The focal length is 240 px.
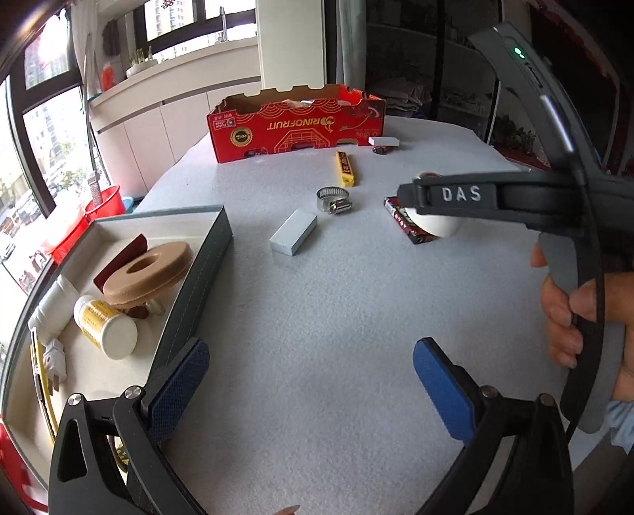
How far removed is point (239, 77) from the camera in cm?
82.6

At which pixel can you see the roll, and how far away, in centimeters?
(436, 228), 16.6 centimeters

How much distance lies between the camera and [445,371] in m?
0.08

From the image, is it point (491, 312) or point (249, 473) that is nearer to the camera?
point (249, 473)

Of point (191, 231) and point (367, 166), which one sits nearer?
point (191, 231)

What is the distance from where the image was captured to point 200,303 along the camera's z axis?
167 millimetres

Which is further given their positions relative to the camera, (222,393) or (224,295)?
(224,295)

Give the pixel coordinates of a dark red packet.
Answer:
(404, 220)

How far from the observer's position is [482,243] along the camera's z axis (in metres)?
0.21

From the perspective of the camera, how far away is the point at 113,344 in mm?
120

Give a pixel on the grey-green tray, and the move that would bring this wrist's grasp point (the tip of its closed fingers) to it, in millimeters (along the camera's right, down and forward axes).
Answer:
(206, 262), offset (-81, -41, 45)

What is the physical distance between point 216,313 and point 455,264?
20.7cm

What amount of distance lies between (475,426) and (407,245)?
0.590 feet

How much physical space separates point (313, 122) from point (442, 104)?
1325 mm

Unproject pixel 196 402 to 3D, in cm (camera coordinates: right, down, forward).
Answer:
(-7.3, 8.4, 12.6)

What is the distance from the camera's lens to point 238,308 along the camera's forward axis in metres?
0.17

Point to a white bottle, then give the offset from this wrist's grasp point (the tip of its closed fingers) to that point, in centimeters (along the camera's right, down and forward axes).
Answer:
(105, 327), offset (-13.5, 0.3, -1.6)

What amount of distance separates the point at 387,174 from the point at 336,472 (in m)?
0.33

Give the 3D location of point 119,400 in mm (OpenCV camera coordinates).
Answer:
(-66, 45, 55)

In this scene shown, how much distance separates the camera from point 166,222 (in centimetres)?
21.7

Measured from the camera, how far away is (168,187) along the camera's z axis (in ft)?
1.04
